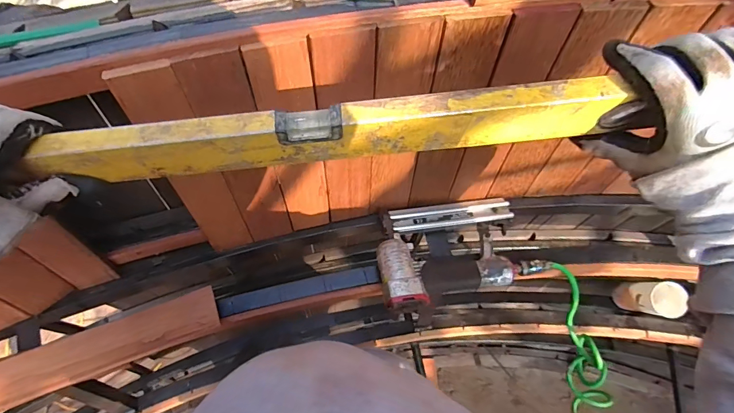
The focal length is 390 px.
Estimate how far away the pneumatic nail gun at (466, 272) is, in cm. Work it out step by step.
Endpoints: (380, 280), (513, 218)
Real size ≈ 22.8 cm
Size in the image = √((513 − 380)² + (280 − 218)²) = 147 px
Distance from the camera = focal length × real size / size in the image = 390 × 22.8 / 147 = 60.5 cm
